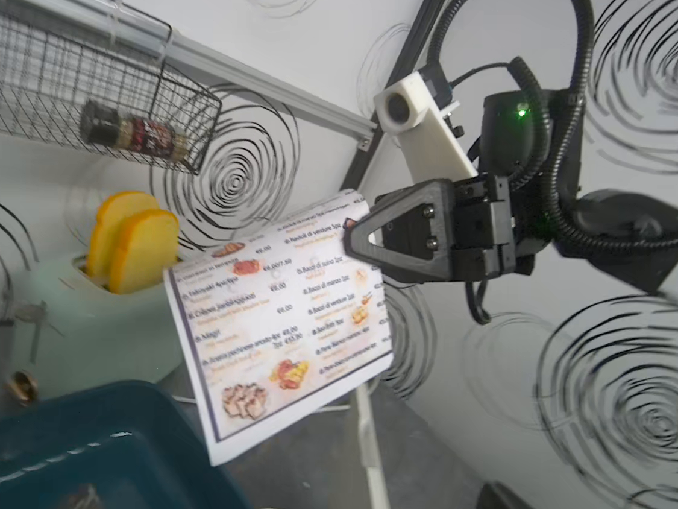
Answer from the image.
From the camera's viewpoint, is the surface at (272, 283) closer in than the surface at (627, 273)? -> yes
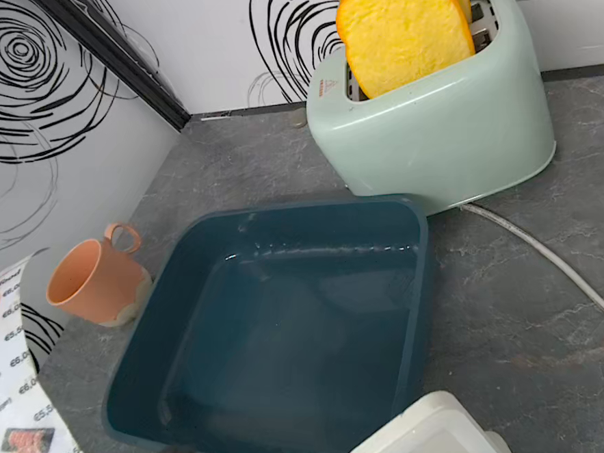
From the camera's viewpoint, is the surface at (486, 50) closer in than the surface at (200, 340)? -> yes
